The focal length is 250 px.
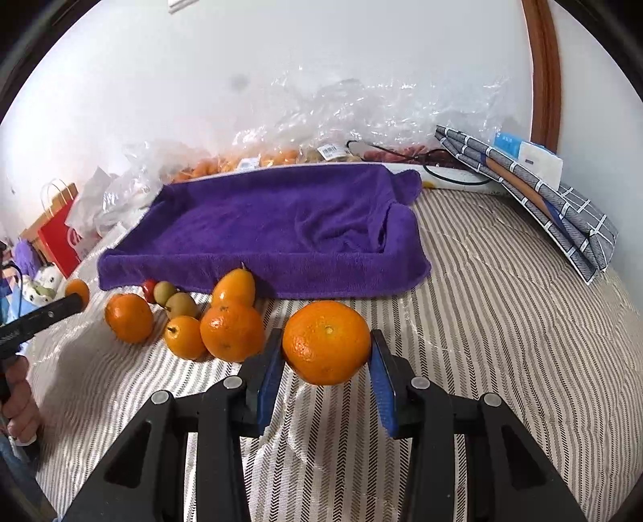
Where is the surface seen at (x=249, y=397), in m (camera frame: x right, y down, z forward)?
(-0.025, 0.040, 0.070)

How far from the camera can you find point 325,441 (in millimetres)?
109

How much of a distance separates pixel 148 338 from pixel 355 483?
0.192 metres

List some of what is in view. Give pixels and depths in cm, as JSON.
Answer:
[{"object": "purple towel", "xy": [281, 225], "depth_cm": 26.7}, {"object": "round orange", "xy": [326, 341], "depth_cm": 9.9}]

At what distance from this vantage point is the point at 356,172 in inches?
12.20

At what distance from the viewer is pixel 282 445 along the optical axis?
0.109 m

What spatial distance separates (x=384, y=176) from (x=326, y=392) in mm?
242

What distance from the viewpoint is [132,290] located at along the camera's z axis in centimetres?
22.0

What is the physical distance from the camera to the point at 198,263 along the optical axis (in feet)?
0.609

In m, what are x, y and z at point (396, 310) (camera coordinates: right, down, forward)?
(0.051, 0.027, 0.174)

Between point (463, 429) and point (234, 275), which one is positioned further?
point (234, 275)

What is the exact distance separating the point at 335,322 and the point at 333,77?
19.20 inches

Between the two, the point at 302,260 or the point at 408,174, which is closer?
the point at 302,260

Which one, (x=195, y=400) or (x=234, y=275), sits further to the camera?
(x=234, y=275)

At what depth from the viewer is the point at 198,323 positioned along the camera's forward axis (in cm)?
15.2

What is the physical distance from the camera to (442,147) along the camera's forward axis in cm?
32.4

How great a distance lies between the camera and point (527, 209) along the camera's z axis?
21.8cm

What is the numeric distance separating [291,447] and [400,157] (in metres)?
0.392
